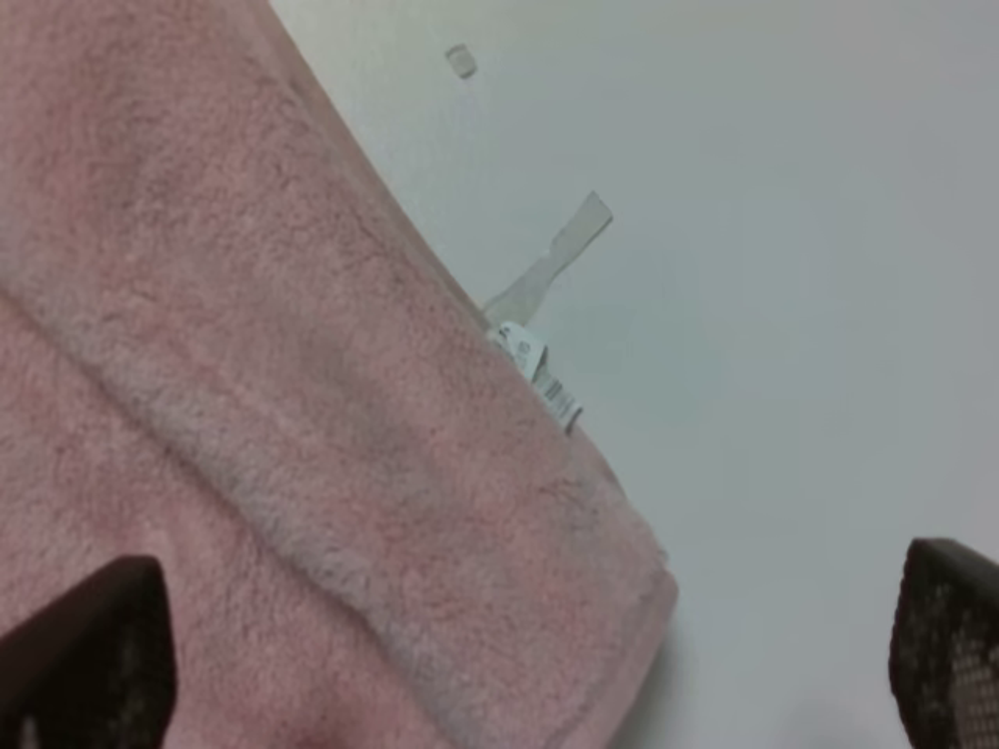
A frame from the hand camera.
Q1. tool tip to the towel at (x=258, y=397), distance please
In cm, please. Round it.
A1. 6

